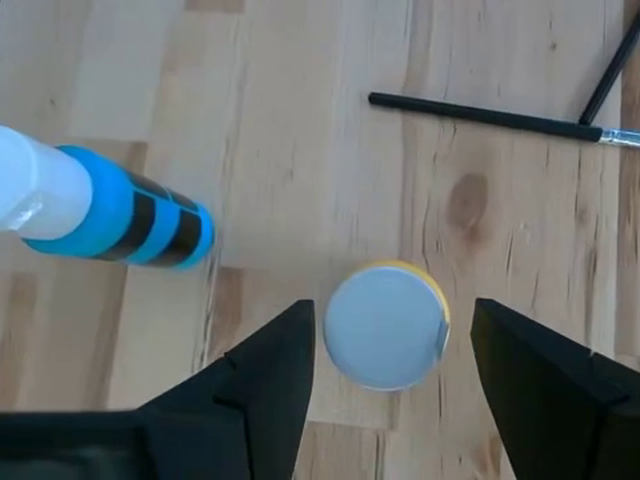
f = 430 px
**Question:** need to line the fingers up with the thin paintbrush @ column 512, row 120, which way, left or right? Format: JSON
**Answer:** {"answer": "right"}

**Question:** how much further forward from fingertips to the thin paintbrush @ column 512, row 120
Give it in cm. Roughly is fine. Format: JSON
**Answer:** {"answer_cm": 10}

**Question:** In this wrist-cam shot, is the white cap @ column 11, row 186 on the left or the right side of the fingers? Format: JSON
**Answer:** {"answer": "left"}

